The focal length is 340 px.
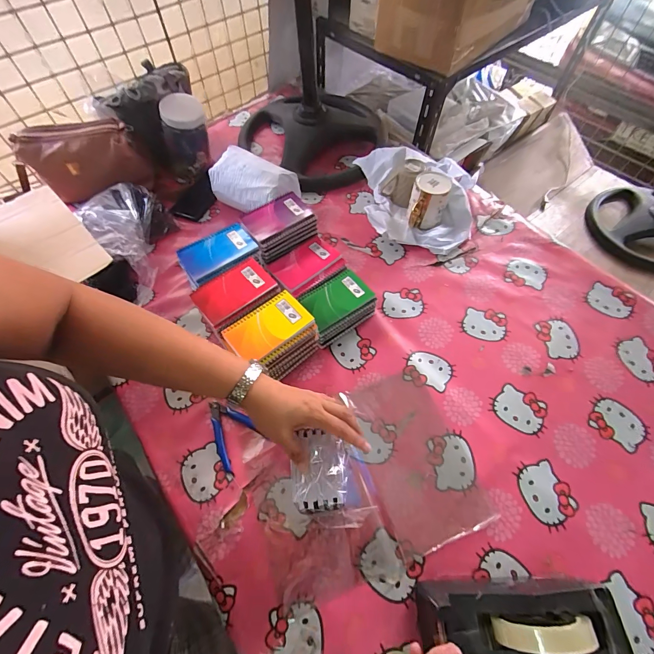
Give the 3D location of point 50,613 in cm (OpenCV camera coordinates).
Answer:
(-13.7, 14.2, 16.9)

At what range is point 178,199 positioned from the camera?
88.2 cm

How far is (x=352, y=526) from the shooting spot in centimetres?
48.8

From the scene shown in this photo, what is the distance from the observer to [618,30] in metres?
1.22

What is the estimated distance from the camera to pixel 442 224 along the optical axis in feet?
2.53

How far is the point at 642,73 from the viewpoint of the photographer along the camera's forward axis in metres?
1.28

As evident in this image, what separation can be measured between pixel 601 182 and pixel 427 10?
107.9 centimetres

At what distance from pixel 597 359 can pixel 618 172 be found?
3.951ft

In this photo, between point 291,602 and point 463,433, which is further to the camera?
point 463,433

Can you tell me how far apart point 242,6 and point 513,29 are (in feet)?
2.33

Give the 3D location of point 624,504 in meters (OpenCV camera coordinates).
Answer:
(0.434, 0.259, 0.499)

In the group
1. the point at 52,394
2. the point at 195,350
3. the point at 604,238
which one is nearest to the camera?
the point at 52,394

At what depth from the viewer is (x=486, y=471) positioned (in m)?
0.53

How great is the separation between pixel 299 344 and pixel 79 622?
0.42 metres

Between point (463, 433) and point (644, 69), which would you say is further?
point (644, 69)

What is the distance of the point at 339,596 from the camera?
456 millimetres

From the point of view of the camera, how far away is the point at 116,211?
2.199 ft

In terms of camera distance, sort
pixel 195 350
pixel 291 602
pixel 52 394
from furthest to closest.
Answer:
pixel 291 602 → pixel 195 350 → pixel 52 394

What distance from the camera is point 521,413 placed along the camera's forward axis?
0.57 m

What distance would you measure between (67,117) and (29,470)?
91.3cm

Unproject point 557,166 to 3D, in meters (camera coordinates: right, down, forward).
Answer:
(0.887, -0.617, 1.317)

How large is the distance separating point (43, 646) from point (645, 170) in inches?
76.43

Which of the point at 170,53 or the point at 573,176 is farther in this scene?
the point at 573,176
